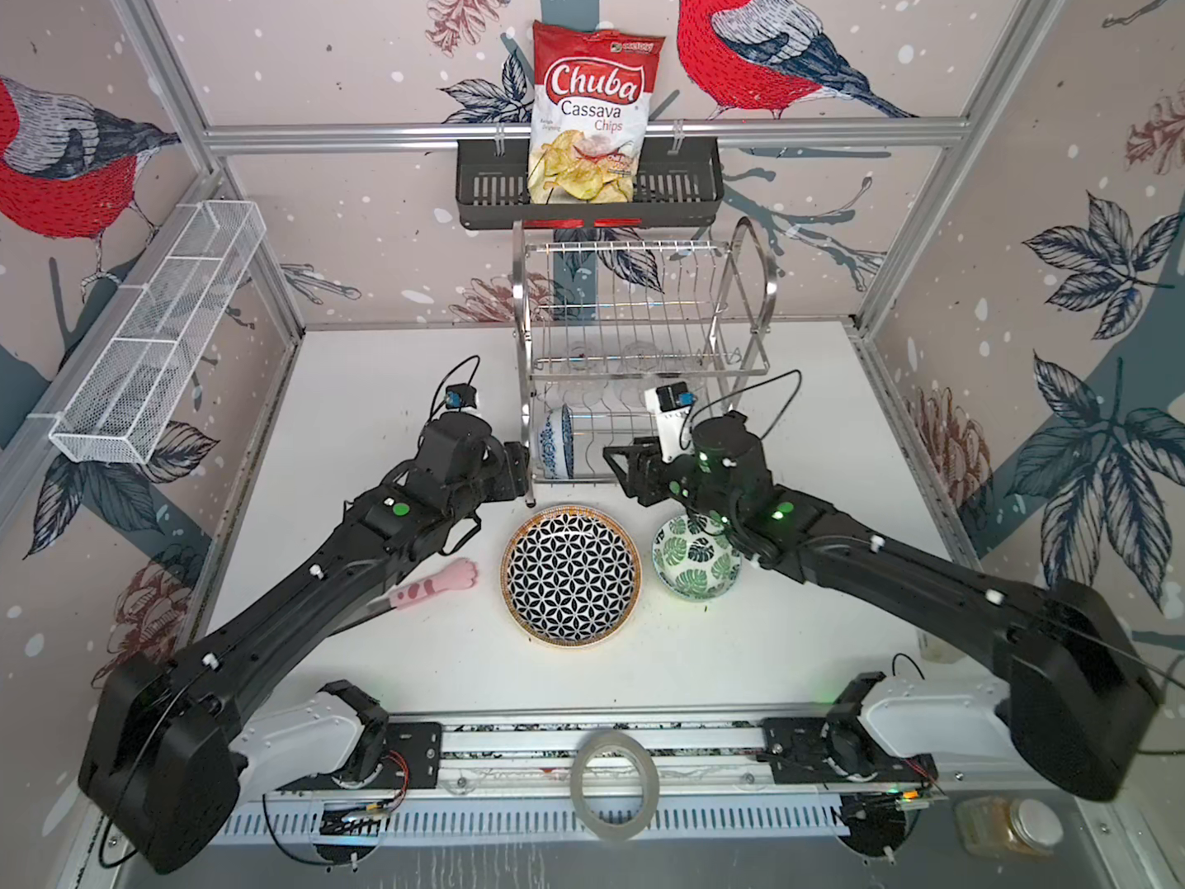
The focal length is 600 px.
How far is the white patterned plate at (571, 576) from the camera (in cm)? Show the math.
Real size ≈ 19.9 cm
Opposite edges: (521, 526), (621, 626)
Size in the image = √((621 - 521)² + (626 - 526)²) = 141 px
Distance from the camera = focal length · real size / size in the image = 600 · 19.9 / 141 = 84.7 cm
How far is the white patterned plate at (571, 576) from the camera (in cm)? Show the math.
Real size ≈ 19.8 cm
Opposite edges: (521, 626), (621, 526)
Size in the image = √((621 - 521)² + (626 - 526)²) = 141 px
Distance from the camera = focal length · real size / size in the image = 600 · 19.8 / 141 = 84.3 cm
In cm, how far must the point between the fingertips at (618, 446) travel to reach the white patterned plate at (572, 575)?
21.2
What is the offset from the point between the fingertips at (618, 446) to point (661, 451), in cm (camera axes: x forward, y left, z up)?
-10.1, -4.0, 0.7
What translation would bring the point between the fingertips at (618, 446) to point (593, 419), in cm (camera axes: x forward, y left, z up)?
20.1, 1.9, 2.2
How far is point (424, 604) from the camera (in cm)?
86.3
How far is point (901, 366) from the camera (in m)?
1.17
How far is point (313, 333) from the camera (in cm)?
125.2
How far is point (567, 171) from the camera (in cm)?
89.4
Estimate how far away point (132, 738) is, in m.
0.43
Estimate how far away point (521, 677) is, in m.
0.82
